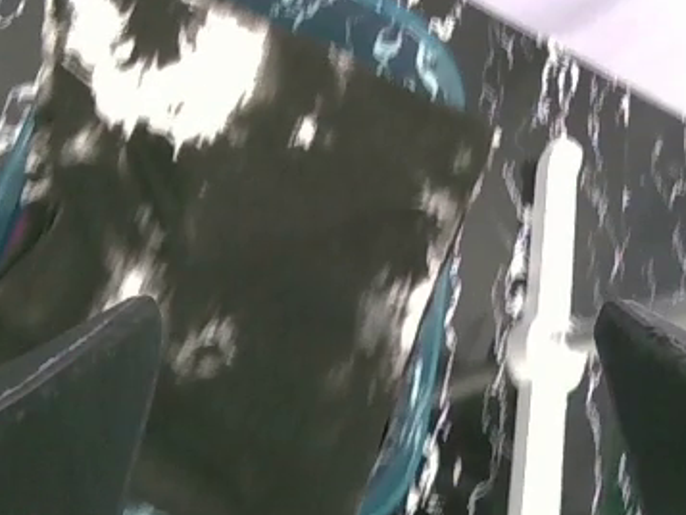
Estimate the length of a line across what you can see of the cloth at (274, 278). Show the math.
Real span ≈ 20.8 cm
Edge pixels: (30, 188), (416, 330)
Apparent span = √((416 - 30)² + (330 - 188)²) = 411 px
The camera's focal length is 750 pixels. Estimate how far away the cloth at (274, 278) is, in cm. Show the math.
Depth = focal length × real span / apparent span = 750 × 20.8 / 411 = 38.0 cm
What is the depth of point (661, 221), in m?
0.71
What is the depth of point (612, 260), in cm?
65.7
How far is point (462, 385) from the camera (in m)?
0.54
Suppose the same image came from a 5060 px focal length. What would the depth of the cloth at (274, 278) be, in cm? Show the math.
Depth = focal length × real span / apparent span = 5060 × 20.8 / 411 = 256.1 cm
